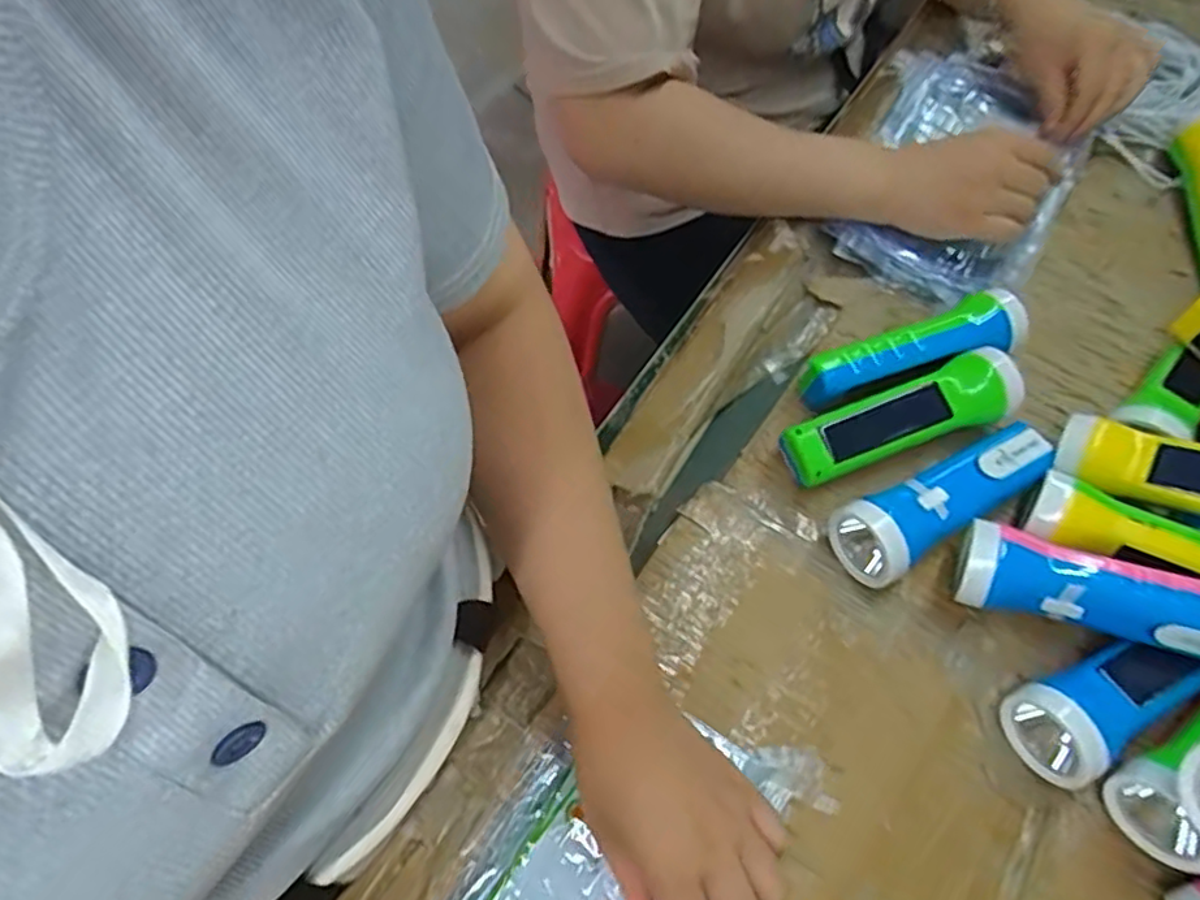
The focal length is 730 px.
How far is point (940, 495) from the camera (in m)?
0.451
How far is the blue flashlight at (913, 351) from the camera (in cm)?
53.5
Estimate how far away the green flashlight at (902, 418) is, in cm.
50.4
